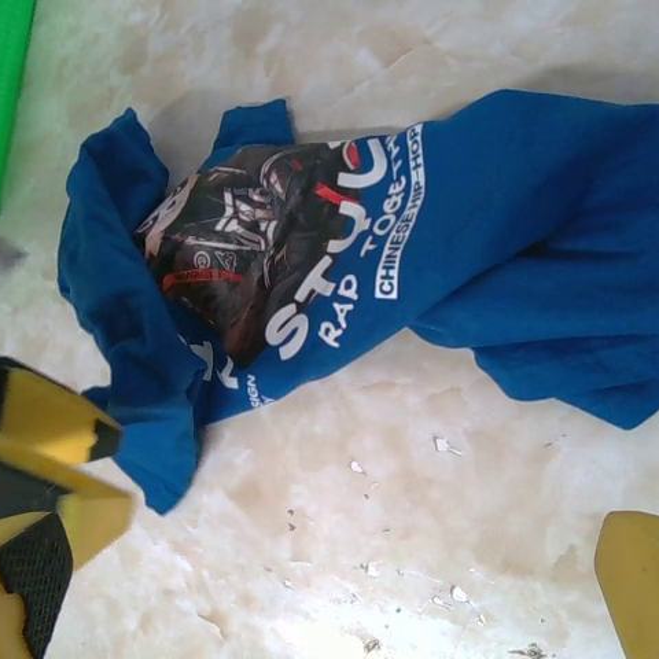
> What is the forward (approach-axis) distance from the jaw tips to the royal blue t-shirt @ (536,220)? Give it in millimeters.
169mm
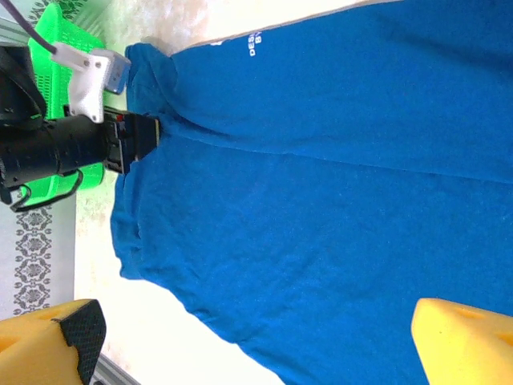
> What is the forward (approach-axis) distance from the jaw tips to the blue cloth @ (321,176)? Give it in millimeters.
188mm
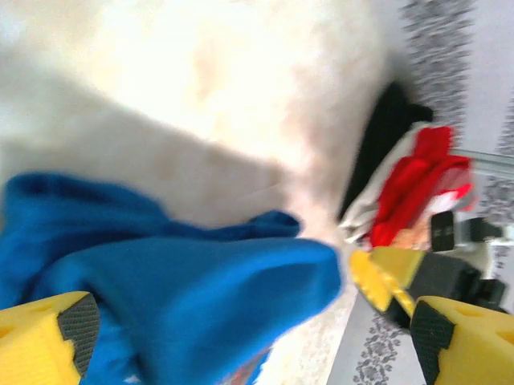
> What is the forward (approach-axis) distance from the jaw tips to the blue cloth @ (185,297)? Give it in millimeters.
31mm
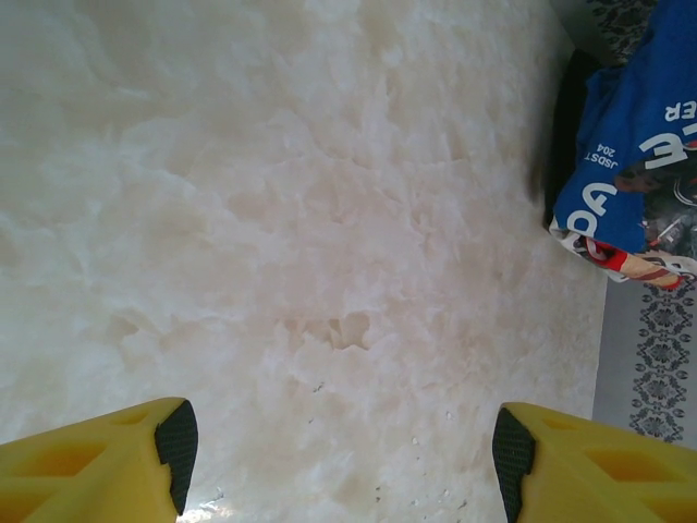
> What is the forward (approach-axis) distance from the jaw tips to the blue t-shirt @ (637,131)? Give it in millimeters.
348mm
